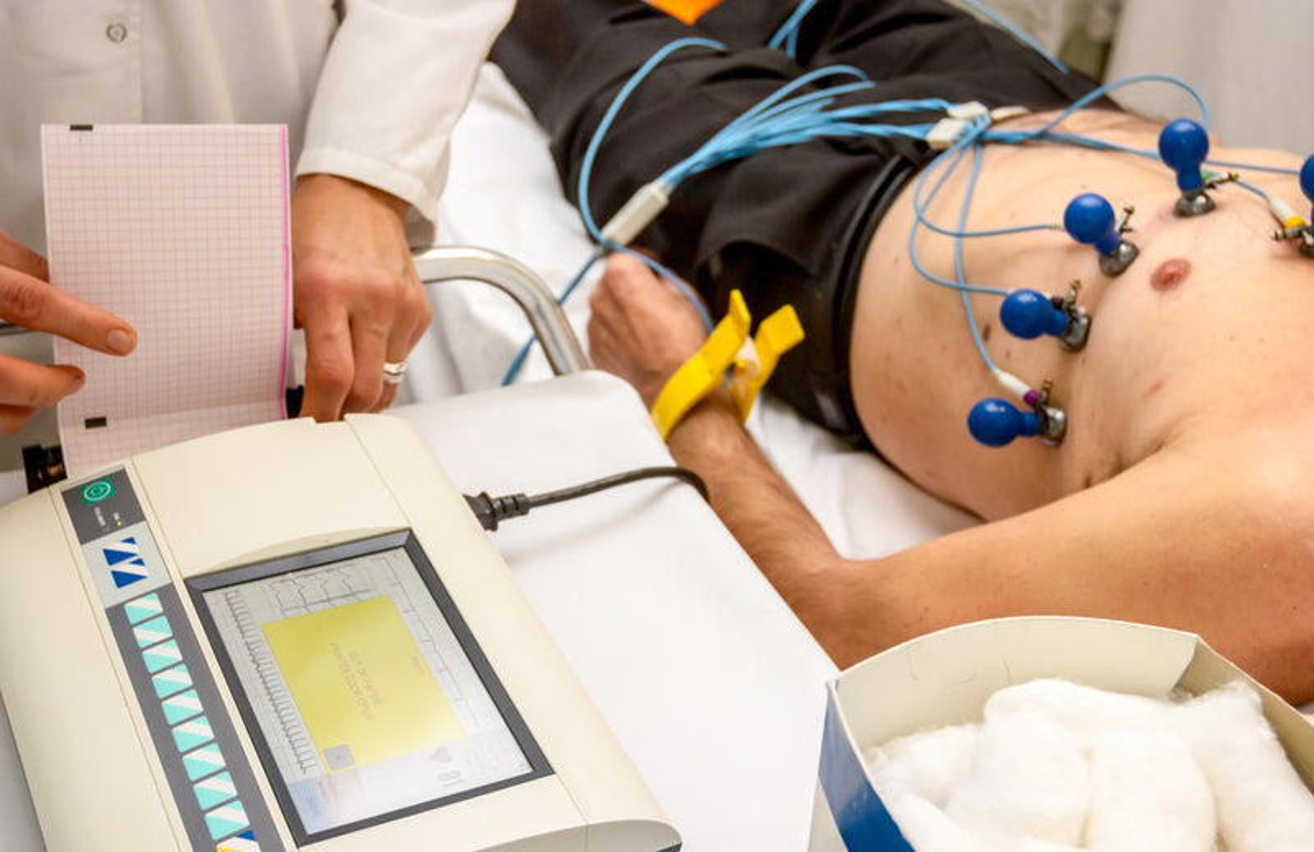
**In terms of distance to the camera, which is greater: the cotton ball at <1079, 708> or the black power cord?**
The black power cord.

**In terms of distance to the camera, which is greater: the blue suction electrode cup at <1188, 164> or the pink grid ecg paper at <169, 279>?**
The blue suction electrode cup.

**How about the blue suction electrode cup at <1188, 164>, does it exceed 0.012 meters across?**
Yes.

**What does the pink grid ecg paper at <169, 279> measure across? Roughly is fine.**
0.12 meters.

